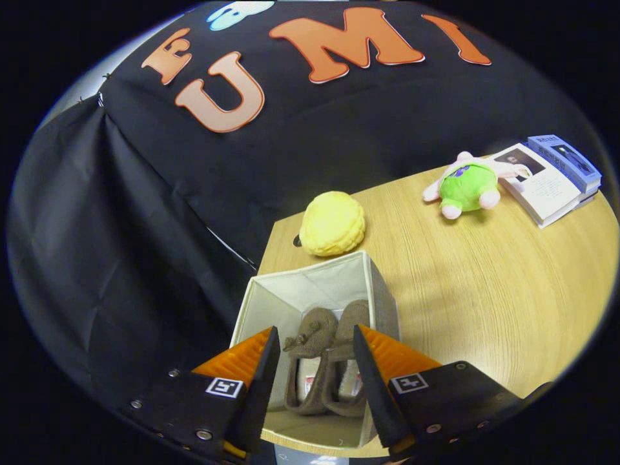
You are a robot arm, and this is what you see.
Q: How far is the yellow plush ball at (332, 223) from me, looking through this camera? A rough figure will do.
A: Roughly 43 cm.
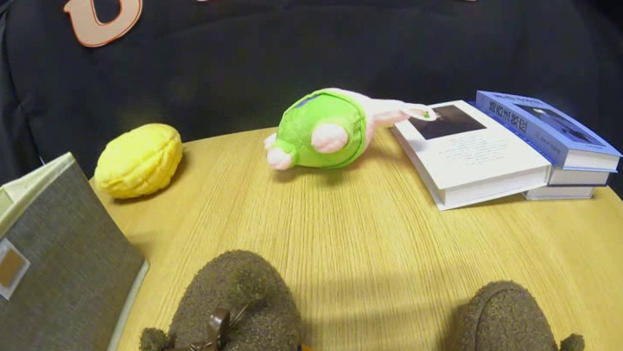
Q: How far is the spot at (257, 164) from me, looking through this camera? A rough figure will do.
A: Roughly 46 cm.
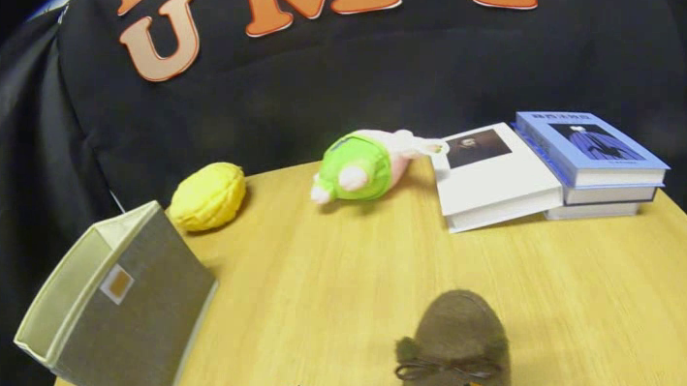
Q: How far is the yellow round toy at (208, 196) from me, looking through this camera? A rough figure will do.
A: Roughly 56 cm.
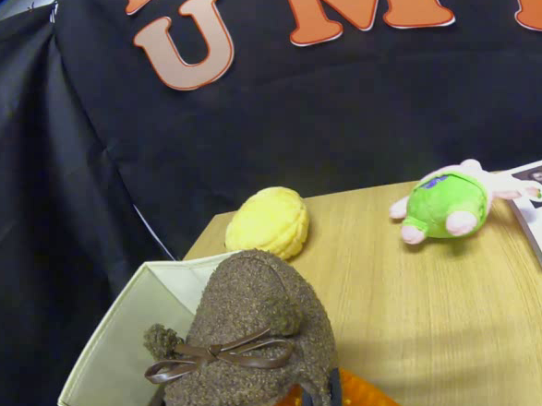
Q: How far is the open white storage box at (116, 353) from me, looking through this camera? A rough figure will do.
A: Roughly 30 cm.
